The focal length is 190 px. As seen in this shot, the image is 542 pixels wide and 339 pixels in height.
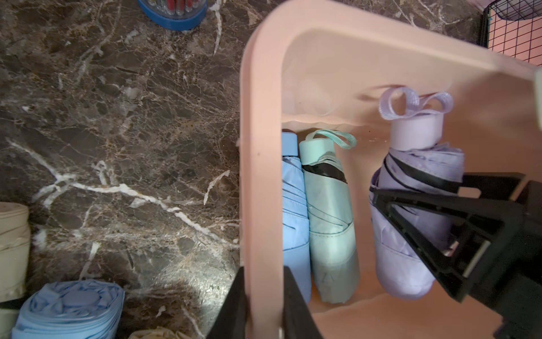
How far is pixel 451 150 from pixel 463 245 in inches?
2.32

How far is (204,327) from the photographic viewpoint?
19.7 centimetres

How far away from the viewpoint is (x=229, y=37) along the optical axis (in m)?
0.208

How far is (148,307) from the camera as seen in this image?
182 millimetres

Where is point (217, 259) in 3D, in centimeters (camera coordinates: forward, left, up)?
(20.2, 5.0, -9.0)

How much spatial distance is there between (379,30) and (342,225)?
5.48 inches

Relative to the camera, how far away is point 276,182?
0.249 ft

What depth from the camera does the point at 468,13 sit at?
0.344 m

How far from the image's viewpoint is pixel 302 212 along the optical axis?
0.575ft

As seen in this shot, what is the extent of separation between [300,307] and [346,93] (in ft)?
0.424

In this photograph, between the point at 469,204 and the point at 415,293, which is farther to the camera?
the point at 415,293

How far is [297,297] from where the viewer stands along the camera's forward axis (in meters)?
0.073

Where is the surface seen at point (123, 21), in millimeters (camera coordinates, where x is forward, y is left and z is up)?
(178, 133, 130)

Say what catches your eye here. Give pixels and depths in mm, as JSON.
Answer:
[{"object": "blue umbrella", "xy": [292, 205], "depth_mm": 171}, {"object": "lilac umbrella", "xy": [393, 264], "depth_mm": 152}, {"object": "mint umbrella", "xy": [328, 211], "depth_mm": 175}]

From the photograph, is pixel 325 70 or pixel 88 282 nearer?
pixel 325 70

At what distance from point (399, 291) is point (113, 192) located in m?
0.258

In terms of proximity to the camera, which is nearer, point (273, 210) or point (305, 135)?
point (273, 210)

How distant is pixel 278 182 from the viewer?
7.6 cm
